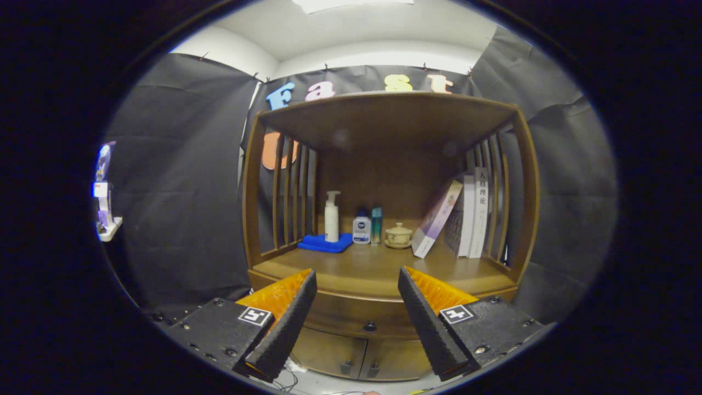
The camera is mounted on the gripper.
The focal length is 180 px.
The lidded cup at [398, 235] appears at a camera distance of 48.6 cm.
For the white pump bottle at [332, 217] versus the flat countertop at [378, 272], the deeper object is the white pump bottle.
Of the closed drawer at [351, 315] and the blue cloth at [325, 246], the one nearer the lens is the closed drawer.
